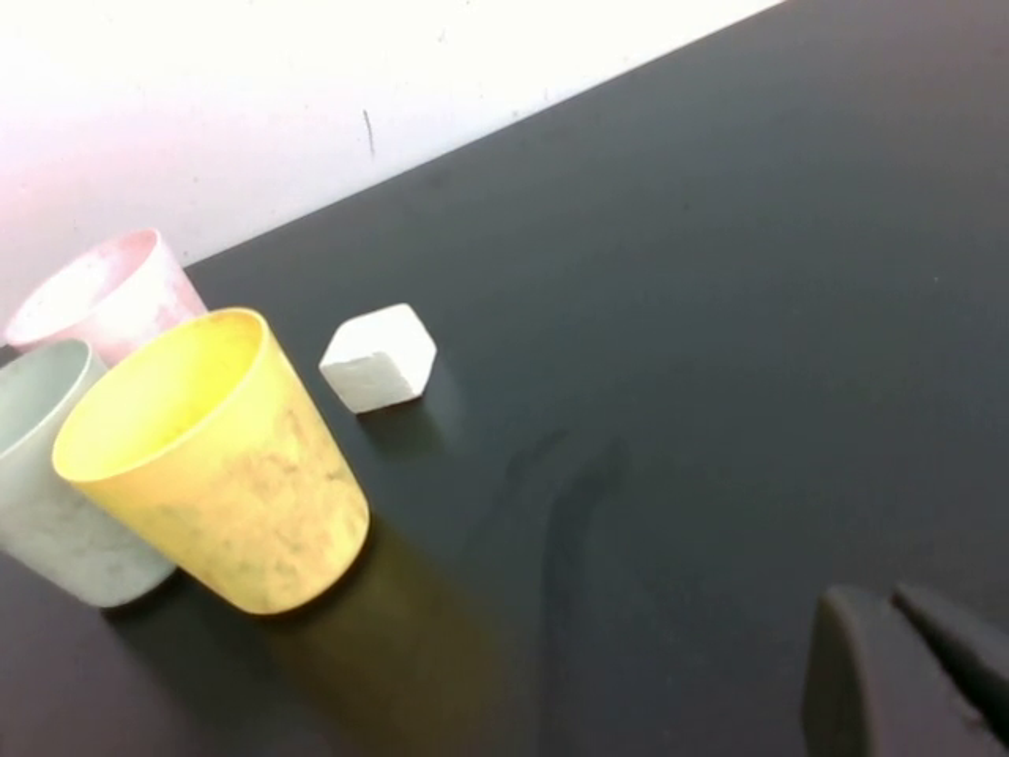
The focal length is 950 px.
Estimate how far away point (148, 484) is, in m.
0.23
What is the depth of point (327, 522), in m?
0.27
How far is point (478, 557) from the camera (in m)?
0.26
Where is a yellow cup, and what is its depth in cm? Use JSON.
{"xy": [221, 464], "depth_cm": 23.5}
